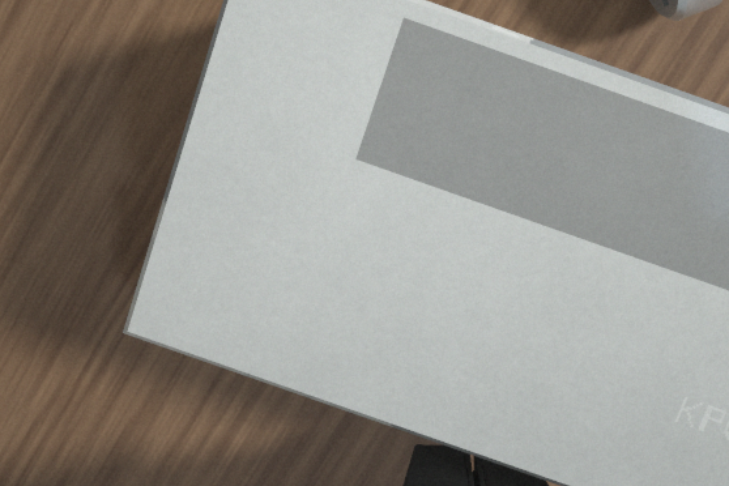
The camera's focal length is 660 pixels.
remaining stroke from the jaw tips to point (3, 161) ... 1.8cm
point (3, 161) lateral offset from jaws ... Left by 8.7cm
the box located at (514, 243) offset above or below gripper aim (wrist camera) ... Up by 4.7cm
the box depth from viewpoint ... 7.9cm
